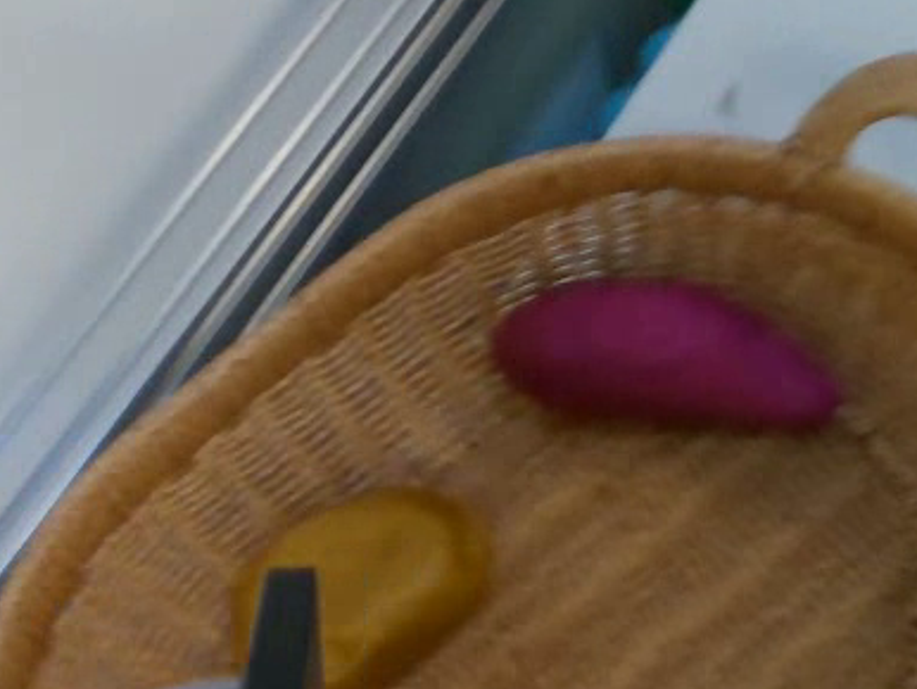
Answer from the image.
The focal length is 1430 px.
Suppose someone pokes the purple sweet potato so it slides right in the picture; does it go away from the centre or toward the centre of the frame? away from the centre
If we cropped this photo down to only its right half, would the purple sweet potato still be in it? yes
